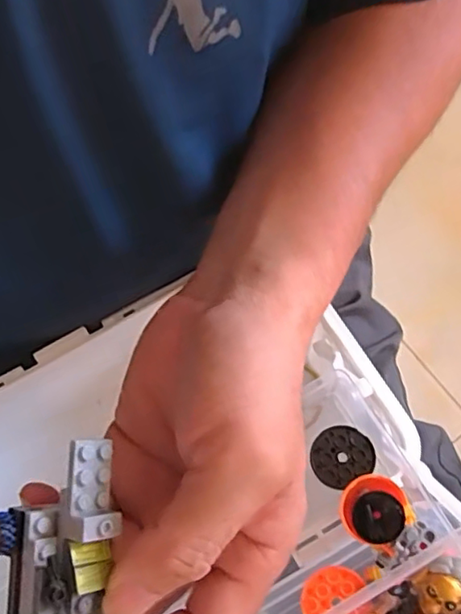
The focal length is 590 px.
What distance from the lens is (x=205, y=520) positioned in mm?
177

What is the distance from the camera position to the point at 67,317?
12.23 inches

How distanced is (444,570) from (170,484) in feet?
0.367

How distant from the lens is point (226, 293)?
22.9cm

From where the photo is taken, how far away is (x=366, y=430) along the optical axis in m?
0.284

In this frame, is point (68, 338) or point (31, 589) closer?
point (31, 589)

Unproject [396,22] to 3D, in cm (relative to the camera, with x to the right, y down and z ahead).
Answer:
(7.4, -12.5, 28.4)

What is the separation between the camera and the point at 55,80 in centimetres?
20.0

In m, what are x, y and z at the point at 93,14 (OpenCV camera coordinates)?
(-0.041, -0.085, 0.189)

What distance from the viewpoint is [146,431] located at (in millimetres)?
237

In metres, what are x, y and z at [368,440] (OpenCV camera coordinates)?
(0.068, 0.066, 0.283)

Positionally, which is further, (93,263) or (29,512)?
(93,263)

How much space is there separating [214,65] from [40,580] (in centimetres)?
19.0

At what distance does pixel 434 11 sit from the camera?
0.291m

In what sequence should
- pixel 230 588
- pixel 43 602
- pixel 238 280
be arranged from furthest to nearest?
1. pixel 238 280
2. pixel 230 588
3. pixel 43 602

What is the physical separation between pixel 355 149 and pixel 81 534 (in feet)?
0.635

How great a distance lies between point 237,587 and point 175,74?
186 mm

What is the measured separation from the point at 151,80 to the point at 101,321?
146 millimetres

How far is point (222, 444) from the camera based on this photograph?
0.594ft

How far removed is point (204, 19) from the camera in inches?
8.29

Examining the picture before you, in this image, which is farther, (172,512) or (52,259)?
(52,259)

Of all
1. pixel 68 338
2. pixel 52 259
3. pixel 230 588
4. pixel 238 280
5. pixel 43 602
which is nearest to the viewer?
pixel 43 602

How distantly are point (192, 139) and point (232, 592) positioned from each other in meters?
0.179
